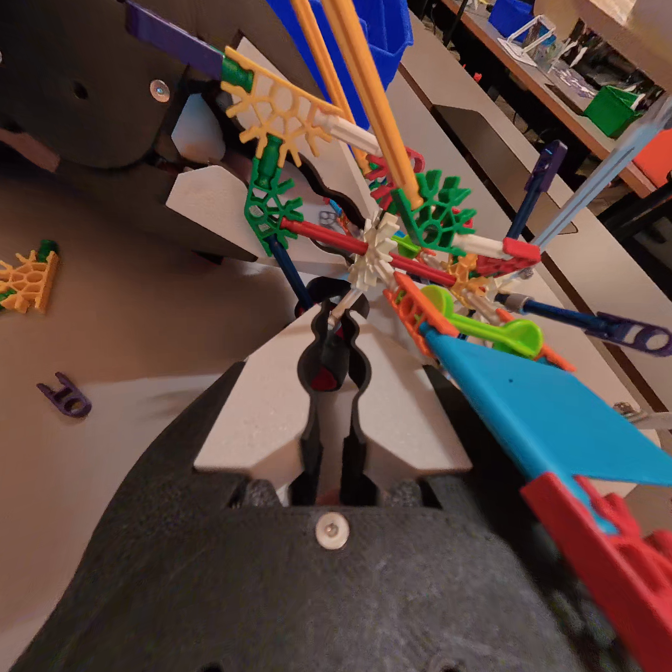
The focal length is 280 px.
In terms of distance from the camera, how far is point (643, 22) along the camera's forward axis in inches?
4.57

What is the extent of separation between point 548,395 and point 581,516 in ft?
0.104

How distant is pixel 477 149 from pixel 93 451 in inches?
19.76

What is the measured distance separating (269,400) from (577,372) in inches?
10.63

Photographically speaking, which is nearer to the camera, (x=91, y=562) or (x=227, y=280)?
(x=91, y=562)

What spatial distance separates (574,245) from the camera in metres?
0.342

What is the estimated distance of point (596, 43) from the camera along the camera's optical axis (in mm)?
1630

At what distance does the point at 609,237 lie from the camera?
0.377 metres

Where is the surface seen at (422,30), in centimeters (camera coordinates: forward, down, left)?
(55.1, -59.7, -16.9)

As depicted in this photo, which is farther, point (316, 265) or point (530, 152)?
point (530, 152)

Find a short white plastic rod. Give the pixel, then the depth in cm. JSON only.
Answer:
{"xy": [342, 305], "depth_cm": 13.9}

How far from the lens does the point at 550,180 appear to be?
137 mm

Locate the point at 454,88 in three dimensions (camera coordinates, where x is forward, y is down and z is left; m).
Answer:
(0.462, -0.405, -0.194)

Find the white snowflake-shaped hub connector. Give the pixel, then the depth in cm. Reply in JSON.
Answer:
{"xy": [371, 254], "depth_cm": 12.3}

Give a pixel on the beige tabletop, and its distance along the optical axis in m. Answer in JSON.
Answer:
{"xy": [145, 327], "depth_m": 0.161}

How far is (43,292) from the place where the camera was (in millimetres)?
149

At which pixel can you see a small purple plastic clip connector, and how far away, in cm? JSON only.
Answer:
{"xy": [67, 396], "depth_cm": 13.6}

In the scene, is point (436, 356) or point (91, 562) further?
point (436, 356)

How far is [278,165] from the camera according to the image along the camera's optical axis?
104 mm

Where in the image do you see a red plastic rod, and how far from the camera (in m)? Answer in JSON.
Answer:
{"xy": [323, 234], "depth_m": 0.123}

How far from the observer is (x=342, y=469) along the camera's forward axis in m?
0.156

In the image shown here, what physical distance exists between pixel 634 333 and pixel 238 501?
13.9 centimetres

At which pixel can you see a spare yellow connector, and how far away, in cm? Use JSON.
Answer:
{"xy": [30, 280], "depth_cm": 15.1}
